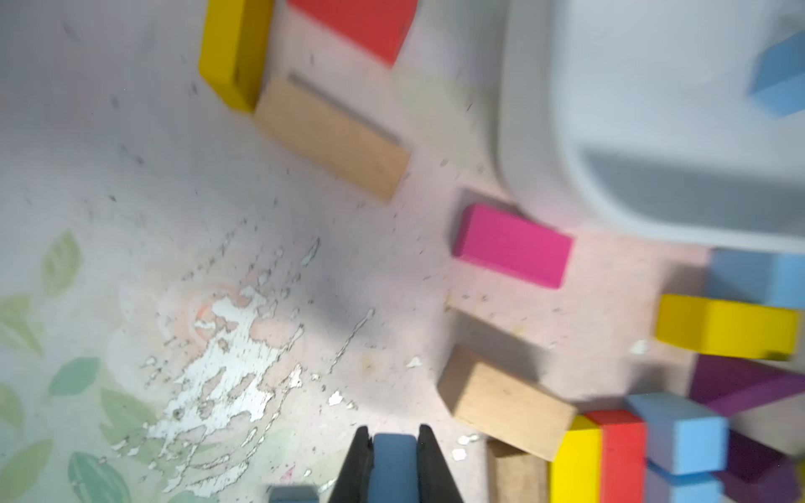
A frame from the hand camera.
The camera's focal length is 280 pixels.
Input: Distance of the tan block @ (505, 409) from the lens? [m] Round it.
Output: 0.14 m
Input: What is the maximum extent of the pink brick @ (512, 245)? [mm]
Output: 61 mm
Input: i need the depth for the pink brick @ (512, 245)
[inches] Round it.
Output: 6 in
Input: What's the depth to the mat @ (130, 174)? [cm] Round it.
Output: 14 cm
